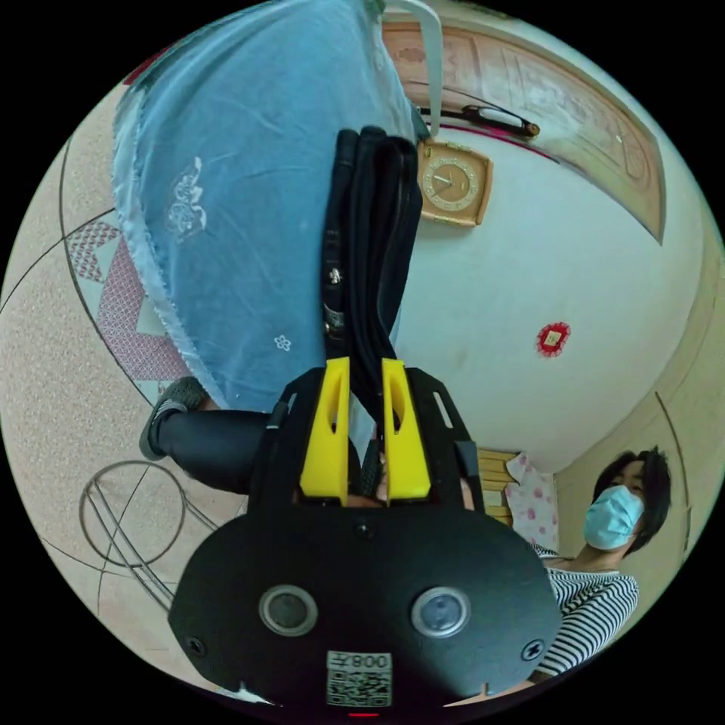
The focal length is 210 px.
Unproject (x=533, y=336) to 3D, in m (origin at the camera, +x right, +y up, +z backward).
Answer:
(1.544, 0.310, -1.571)

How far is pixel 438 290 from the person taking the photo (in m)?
1.601

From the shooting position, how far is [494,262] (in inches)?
51.77

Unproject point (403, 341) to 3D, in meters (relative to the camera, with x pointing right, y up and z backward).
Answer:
(0.371, 0.275, -2.013)

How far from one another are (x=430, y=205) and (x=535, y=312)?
123.2 centimetres

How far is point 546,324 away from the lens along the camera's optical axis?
1459 millimetres

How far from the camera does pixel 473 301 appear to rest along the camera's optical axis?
61.88 inches

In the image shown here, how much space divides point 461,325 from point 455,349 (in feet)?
0.829

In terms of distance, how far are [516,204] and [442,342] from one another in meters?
1.331

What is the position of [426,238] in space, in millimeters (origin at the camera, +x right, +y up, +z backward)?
(453, 977, -1358)

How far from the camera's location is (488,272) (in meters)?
1.379

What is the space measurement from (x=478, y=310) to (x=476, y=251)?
0.494 metres

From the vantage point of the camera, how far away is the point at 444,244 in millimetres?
1351

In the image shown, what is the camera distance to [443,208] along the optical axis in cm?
111.5

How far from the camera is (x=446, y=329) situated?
1.804 m

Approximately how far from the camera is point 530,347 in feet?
5.400

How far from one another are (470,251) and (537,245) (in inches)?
21.68
